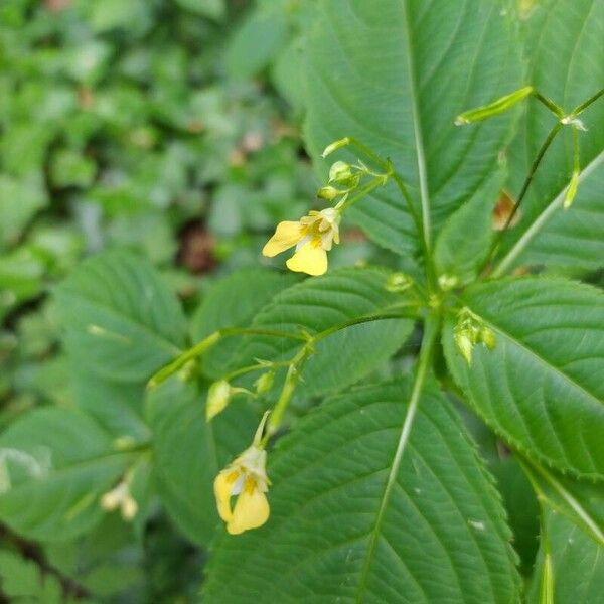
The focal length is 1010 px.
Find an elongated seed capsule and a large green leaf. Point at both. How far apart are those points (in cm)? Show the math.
Elongated seed capsule: pixel (493, 107), depth ~ 14.9 cm
Large green leaf: pixel (373, 513), depth ~ 16.8 cm
Difference in the image plane ~ 6.6 cm
Depth difference = 16.8 - 14.9 = 1.9 cm
Total distance = sqrt(difference in the image plane**2 + depth difference**2) = sqrt(6.6**2 + 1.9**2) = 6.9 cm
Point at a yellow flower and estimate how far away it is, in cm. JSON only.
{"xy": [245, 488], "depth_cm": 15.3}
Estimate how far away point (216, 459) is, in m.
0.216
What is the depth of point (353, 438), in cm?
17.3
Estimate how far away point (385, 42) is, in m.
0.181
